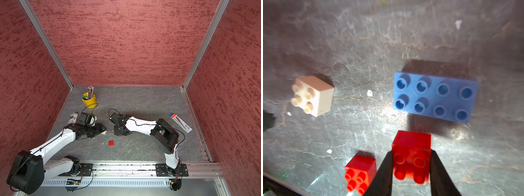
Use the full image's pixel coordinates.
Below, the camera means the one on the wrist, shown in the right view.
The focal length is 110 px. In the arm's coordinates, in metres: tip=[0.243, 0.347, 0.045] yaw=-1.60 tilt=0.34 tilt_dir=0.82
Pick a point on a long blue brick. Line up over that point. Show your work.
Long blue brick: pixel (435, 96)
Going straight down, the gripper lands at: (409, 158)
Offset right in the image ≈ 0.019 m
Offset up in the image ≈ 0.051 m
Image right, in the arm's axes = (cos(yaw), sin(yaw)) = (cos(-1.60), sin(-1.60)) = (-0.029, -1.000)
Image up, in the arm's axes = (-sin(yaw), cos(yaw)) = (1.000, -0.029)
Move = offset right · image right + offset up · image up = 0.019 · (-0.029, -1.000) + 0.051 · (1.000, -0.029) = (0.050, -0.020) m
Goal = tip + move = (0.243, 0.347) + (0.050, -0.020) = (0.293, 0.327) m
Length of the move = √(0.050² + (-0.020)²) = 0.054 m
Lined up before the move (within 0.02 m)? 0.054 ≥ 0.02, so no
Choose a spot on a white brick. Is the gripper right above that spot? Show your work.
White brick: pixel (313, 95)
Going straight down, the gripper lands at: (409, 158)
Offset right in the image ≈ -0.106 m
Offset up in the image ≈ 0.043 m
Image right, in the arm's axes = (cos(yaw), sin(yaw)) = (cos(-1.60), sin(-1.60)) = (-0.029, -1.000)
Image up, in the arm's axes = (-sin(yaw), cos(yaw)) = (1.000, -0.029)
Move = offset right · image right + offset up · image up = -0.106 · (-0.029, -1.000) + 0.043 · (1.000, -0.029) = (0.046, 0.105) m
Goal = tip + move = (0.243, 0.347) + (0.046, 0.105) = (0.289, 0.452) m
Length of the move = √(0.046² + 0.105²) = 0.115 m
Lined up (within 0.02 m)? 0.115 ≥ 0.02, so no
